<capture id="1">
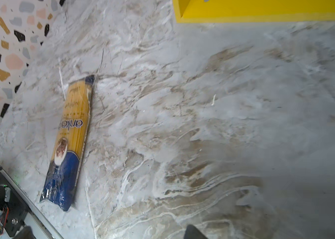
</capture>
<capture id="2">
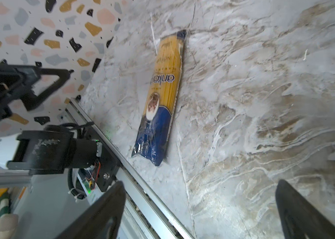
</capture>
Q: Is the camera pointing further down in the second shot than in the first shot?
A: Yes
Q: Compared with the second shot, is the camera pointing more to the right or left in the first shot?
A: Right
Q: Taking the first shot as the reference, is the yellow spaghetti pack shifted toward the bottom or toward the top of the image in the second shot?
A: Toward the top
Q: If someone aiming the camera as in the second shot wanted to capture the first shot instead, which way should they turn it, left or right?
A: Right
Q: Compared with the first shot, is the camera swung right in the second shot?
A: No
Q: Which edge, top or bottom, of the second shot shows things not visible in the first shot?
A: Bottom
